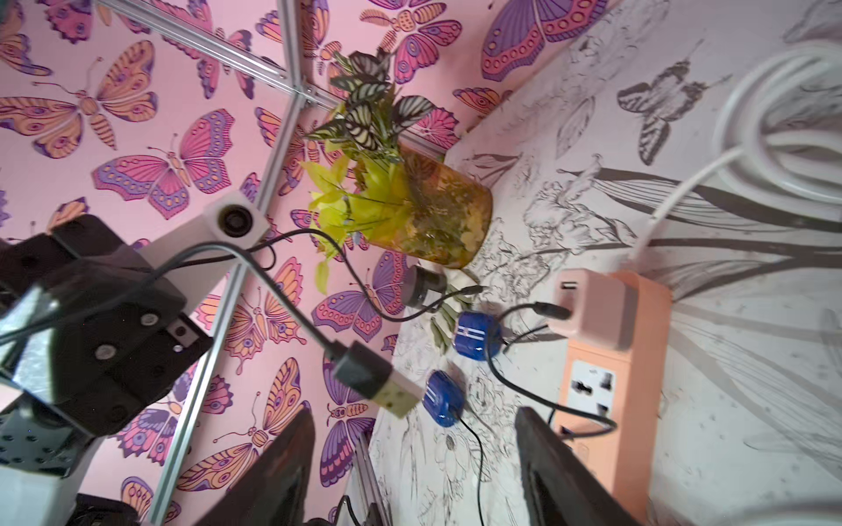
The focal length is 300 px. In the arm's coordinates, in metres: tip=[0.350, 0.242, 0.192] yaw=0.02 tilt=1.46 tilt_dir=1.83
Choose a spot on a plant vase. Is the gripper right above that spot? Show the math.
Plant vase: at (437, 218)
Where the gripper would land: (752, 496)
Gap right in the picture ≈ -0.124 m
Gap up in the picture ≈ 0.326 m
Picture right, in the arm's axes = (cos(yaw), sin(yaw)) = (cos(0.02), sin(0.02)) = (1.000, 0.020)
Picture up, in the arm's axes = (-sin(yaw), cos(yaw)) = (-0.020, 1.000)
Move = gap right × picture right + gap up × picture up = -0.124 × (1.000, 0.020) + 0.326 × (-0.020, 1.000) = (-0.131, 0.324) m
New position = tip + move = (0.350, 0.242) + (-0.131, 0.324) = (0.219, 0.566) m
Length of the move = √((-0.131)² + 0.324²) = 0.349 m
Lined up (within 0.02 m)? 0.349 ≥ 0.02, so no
